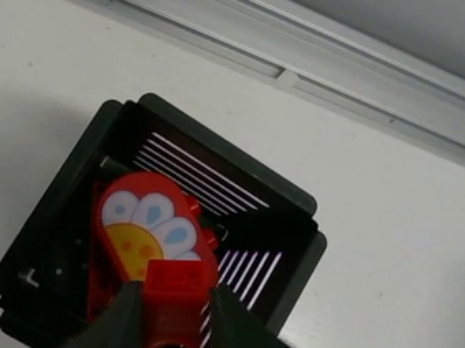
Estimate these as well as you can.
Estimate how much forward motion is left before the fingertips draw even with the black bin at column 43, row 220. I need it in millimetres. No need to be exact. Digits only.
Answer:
23
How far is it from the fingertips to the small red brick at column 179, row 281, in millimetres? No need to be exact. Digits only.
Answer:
16
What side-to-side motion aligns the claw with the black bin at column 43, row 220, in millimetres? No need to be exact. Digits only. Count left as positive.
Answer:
+40
